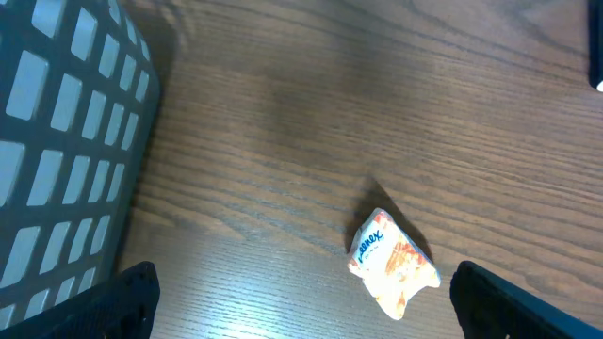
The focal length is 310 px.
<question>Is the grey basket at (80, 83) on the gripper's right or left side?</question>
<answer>left</answer>
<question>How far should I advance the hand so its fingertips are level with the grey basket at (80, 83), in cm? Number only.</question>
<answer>8.2</answer>
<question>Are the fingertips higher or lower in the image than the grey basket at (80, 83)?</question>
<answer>lower</answer>
